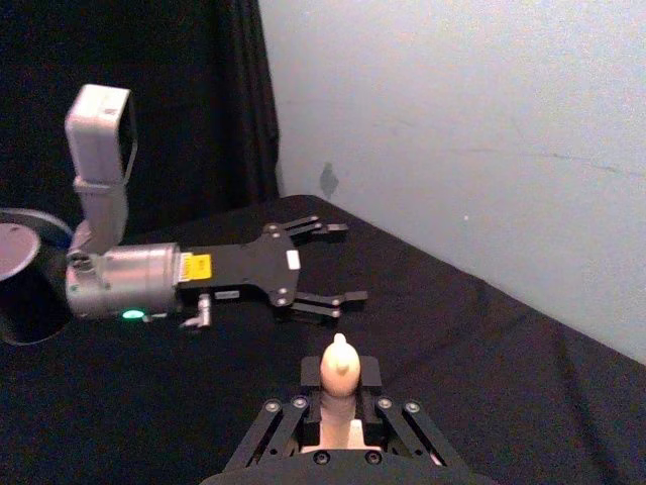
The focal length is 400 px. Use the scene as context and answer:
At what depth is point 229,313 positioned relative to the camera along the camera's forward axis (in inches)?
19.39

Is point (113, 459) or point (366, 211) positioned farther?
point (366, 211)

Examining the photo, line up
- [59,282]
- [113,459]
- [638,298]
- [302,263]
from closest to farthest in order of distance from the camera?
[59,282] < [113,459] < [638,298] < [302,263]

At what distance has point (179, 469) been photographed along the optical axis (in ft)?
1.011

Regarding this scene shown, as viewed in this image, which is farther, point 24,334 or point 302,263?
point 302,263

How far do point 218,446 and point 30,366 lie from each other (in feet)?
0.783

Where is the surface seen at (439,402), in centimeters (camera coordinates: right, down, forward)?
(10.7, 14.4, 35.6)

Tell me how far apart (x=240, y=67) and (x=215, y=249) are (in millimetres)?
636

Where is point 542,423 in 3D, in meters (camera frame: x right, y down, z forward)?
(0.186, 0.151, 0.330)

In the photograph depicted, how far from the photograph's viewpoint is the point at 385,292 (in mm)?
516

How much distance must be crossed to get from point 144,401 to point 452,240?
16.70 inches

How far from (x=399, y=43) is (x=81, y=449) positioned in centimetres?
57.5

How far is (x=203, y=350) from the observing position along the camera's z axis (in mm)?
435

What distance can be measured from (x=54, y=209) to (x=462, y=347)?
0.813 m

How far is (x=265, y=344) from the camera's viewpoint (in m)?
0.440

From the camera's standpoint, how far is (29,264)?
27.0 centimetres

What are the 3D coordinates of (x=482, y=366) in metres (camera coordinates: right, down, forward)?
(0.161, 0.122, 0.392)

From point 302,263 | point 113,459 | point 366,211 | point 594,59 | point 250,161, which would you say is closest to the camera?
point 113,459

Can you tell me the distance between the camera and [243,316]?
0.485 metres

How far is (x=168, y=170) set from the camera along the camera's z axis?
2.907 feet

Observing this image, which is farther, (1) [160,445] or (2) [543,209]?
(2) [543,209]

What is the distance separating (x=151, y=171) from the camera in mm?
870

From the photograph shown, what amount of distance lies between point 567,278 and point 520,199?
0.326 ft
